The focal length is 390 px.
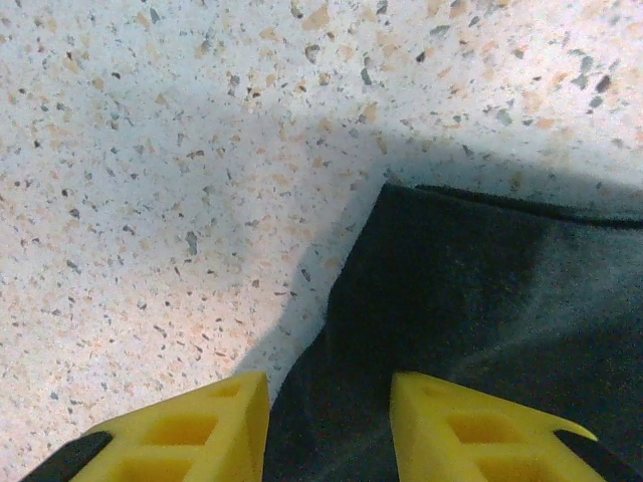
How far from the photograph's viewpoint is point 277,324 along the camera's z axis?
117 mm

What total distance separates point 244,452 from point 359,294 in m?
0.045

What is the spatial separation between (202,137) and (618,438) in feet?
0.428

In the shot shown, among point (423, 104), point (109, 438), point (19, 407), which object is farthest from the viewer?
point (19, 407)

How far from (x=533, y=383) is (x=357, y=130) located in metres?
0.078

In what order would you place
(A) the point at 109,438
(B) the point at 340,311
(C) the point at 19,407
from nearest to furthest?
(A) the point at 109,438
(B) the point at 340,311
(C) the point at 19,407

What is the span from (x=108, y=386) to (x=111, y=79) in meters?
0.113

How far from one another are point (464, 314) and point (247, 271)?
0.059 metres

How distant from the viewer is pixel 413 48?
0.079 metres

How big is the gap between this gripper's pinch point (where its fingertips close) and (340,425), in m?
0.021

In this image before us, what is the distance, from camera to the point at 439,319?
0.297ft

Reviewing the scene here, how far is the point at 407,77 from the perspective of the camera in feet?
0.266

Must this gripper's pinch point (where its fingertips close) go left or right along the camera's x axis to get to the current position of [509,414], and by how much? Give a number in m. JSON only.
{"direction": "right", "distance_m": 0.031}

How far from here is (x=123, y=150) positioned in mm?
103

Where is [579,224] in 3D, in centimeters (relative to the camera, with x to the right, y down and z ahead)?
(5.2, -0.4, 7.9)

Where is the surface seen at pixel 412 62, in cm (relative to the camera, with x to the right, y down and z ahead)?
(1.8, -3.7, 8.0)

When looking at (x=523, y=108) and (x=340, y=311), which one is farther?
(x=340, y=311)

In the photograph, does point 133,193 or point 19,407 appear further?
point 19,407

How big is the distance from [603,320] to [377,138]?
66mm

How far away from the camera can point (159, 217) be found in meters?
0.110

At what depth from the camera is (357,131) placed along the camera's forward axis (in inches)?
3.47

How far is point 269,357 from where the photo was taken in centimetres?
12.4

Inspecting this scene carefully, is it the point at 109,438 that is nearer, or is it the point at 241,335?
the point at 109,438

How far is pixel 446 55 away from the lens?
7.8 cm

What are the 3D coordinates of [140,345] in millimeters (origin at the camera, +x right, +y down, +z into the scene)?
(-63, 35, 135)

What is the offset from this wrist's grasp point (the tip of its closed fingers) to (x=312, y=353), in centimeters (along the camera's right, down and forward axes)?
(-0.4, -0.3, 2.2)

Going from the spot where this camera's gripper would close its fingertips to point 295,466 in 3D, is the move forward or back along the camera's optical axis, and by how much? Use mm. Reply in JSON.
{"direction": "forward", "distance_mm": 26}
